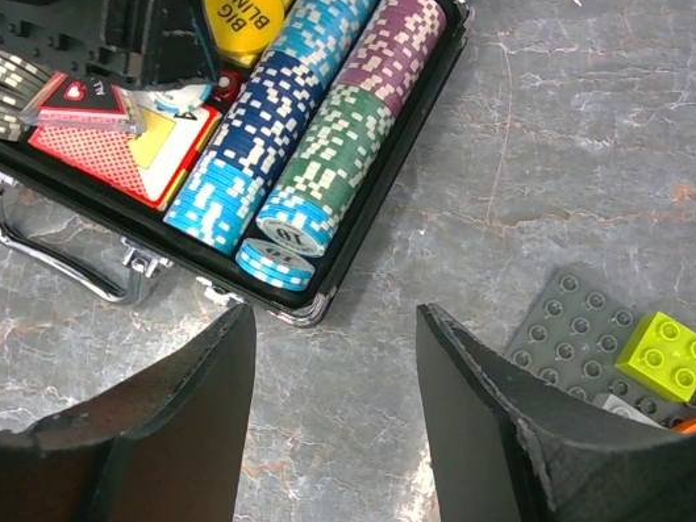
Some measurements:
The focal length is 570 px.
Camera-to-spot at pixel 363,211 range (inches)?

Around 11.5 inches

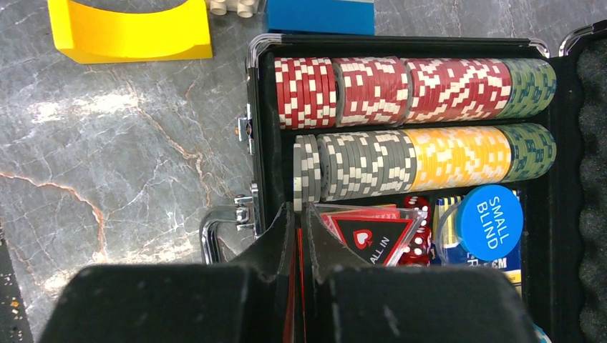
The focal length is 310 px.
Camera-to-spot at pixel 275,199 range (inches)?

Around 6.6 inches

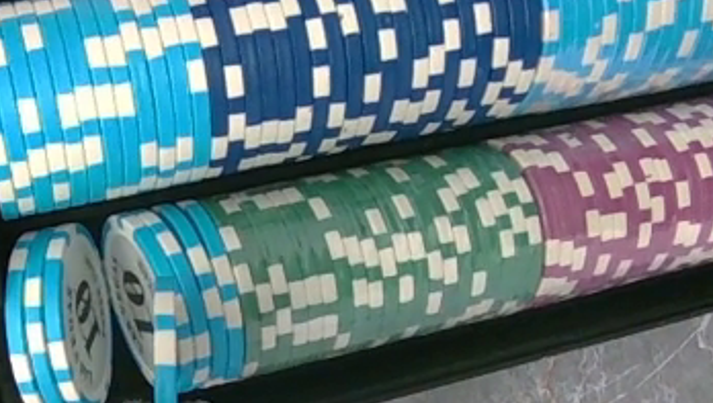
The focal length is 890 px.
Camera-to-spot at pixel 345,195 range (inches)?

Around 7.3 inches

